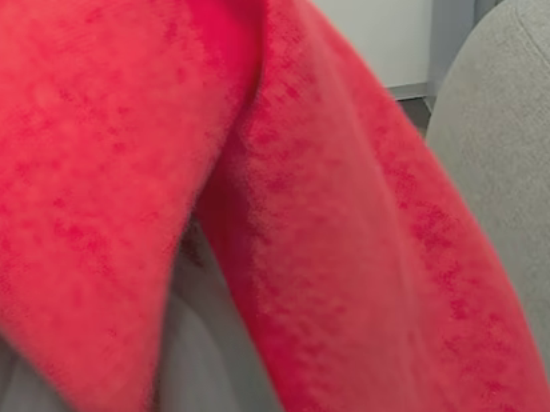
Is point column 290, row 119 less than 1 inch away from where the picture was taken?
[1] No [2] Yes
1
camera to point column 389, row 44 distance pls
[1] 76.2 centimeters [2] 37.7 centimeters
1
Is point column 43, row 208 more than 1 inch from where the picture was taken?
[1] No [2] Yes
2
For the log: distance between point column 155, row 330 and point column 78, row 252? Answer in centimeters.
1.2 centimeters
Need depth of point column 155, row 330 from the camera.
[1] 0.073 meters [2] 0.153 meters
1
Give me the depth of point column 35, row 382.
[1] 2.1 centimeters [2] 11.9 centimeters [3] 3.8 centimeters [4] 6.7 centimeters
4
